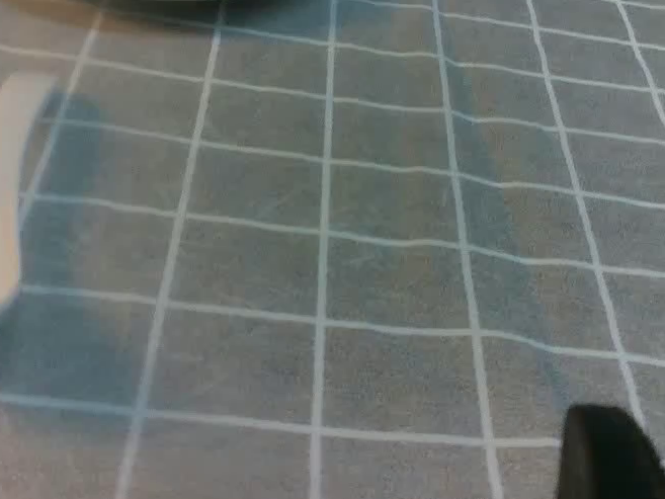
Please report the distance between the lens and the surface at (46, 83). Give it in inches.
13.3 in
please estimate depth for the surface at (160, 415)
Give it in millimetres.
255 mm
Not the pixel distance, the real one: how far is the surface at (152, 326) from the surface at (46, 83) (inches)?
4.6 in
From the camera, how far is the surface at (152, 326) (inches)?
10.9 in
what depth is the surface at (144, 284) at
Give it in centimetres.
28.7 cm
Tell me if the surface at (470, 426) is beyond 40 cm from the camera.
Nope
